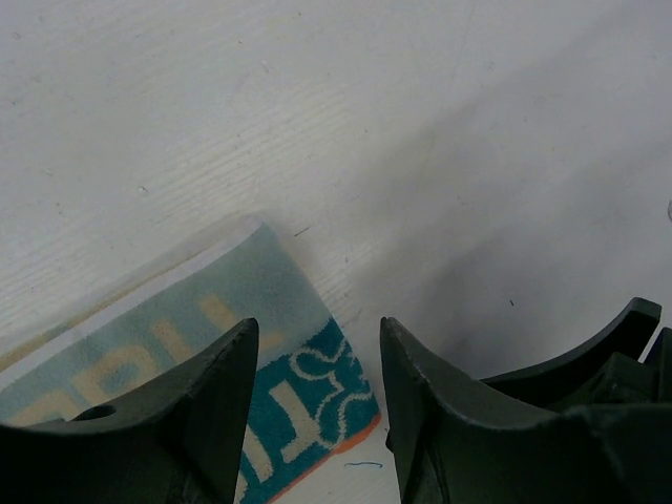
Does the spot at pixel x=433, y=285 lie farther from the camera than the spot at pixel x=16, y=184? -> Yes.
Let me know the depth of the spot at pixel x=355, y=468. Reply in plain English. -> About 24.5 centimetres.
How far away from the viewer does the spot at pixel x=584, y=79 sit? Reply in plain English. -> It's 26.4 centimetres away.
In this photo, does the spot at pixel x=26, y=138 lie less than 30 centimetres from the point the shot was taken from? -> Yes.
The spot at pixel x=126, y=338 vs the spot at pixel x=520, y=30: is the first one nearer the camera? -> Yes.
